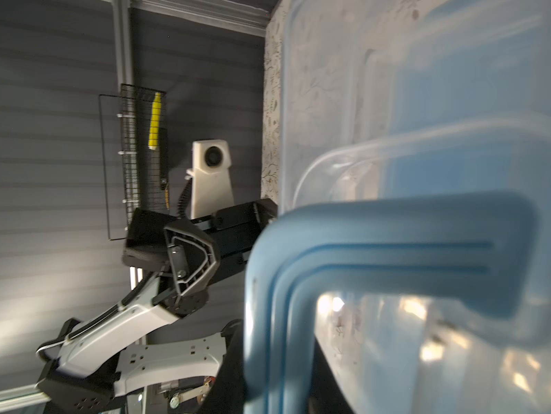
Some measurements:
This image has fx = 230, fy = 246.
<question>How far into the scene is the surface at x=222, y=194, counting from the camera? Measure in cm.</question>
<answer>27.0</answer>
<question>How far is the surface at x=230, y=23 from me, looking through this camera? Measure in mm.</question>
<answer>653</answer>
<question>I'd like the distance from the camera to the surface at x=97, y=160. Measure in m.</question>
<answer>0.617</answer>
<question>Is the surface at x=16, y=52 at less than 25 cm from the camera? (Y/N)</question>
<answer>N</answer>
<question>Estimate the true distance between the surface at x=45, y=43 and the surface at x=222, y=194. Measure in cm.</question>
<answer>65.2</answer>
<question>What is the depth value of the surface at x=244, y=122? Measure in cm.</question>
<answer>73.0</answer>
